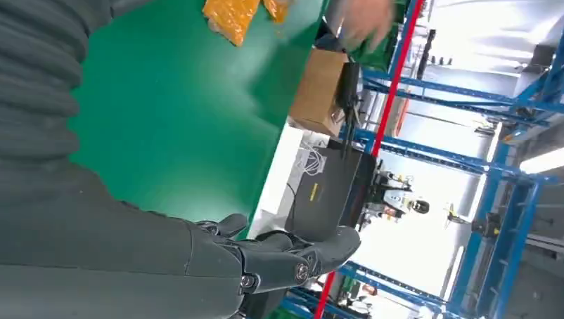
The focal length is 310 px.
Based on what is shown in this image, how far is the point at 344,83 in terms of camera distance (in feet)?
2.78

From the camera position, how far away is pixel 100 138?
0.38 m

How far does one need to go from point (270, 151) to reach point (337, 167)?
1.059ft

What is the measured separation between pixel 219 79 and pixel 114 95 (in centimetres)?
21.9

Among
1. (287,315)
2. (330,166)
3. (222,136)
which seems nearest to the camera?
(222,136)

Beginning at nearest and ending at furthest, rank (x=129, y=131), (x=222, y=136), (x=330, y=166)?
1. (x=129, y=131)
2. (x=222, y=136)
3. (x=330, y=166)

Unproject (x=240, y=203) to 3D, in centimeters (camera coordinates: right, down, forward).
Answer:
(-10.7, 11.4, 78.5)

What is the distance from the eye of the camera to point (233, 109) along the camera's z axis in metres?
0.64

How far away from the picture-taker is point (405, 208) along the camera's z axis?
3.97m

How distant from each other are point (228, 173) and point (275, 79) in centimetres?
26.6

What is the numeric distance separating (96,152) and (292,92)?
593 mm

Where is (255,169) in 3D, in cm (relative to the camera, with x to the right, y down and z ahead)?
(-7.0, 2.8, 81.4)

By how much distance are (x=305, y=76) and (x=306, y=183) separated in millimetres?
420

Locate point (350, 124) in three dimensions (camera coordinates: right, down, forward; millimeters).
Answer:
(203, -102, 898)

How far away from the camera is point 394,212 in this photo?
13.211ft

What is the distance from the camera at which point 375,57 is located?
2.57 m

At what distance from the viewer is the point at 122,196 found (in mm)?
436

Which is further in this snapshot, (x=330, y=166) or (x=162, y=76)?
(x=330, y=166)

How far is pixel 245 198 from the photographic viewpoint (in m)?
0.81

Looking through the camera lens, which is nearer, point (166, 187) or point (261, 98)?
point (166, 187)

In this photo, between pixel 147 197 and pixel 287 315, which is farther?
pixel 287 315

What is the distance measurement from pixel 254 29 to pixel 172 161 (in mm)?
318

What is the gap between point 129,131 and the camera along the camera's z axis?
1.374ft
